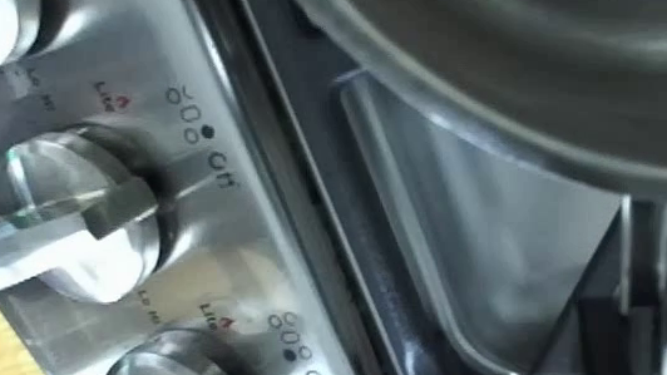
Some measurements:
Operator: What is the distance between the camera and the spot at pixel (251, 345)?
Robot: 28.7 cm
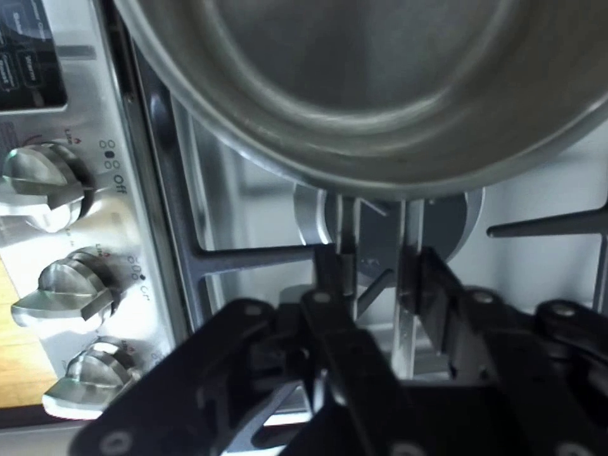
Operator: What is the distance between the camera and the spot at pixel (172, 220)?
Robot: 26.2 cm
